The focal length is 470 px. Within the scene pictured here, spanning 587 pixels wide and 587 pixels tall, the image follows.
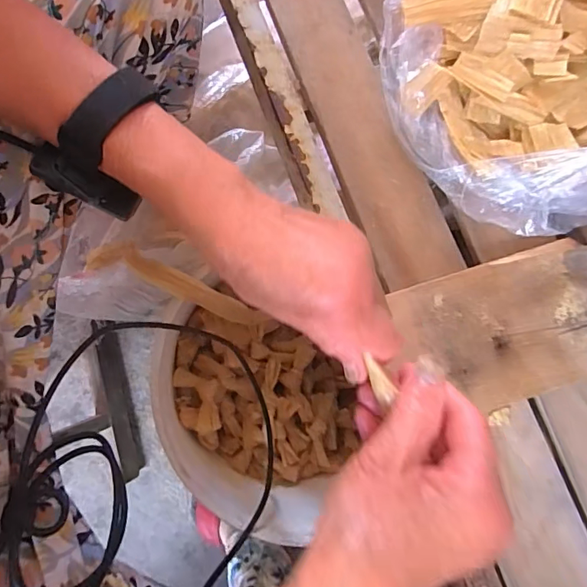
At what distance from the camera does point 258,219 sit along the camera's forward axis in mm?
237

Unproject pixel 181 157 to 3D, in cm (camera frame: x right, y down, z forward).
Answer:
(-6.1, -7.3, 23.3)

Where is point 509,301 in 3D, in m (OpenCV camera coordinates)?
(0.136, -0.001, 0.339)

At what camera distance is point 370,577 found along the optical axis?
0.683ft

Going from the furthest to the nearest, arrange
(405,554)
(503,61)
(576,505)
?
(576,505)
(503,61)
(405,554)

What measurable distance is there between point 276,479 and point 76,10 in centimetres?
47.5

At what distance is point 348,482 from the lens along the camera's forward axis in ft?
0.76

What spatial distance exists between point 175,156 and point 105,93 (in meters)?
0.05

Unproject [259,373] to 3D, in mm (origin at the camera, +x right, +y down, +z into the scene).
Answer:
(-43, 81, 530)

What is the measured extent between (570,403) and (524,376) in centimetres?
5.2

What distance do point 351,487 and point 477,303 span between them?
0.16 m

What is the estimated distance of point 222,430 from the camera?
54.4 centimetres

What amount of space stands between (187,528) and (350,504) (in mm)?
520

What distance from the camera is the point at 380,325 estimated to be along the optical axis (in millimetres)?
240

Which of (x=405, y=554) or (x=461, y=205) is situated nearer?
(x=405, y=554)

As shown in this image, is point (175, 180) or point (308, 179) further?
point (308, 179)

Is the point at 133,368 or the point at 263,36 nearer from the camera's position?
the point at 263,36

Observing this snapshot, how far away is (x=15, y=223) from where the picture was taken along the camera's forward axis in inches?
11.18

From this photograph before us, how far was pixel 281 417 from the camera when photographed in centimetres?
52.6

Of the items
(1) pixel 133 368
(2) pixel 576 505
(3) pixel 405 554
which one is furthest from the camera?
(1) pixel 133 368

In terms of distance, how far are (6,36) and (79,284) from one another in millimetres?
303

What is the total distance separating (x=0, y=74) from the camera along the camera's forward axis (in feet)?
0.68

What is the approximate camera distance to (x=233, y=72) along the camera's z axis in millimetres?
529
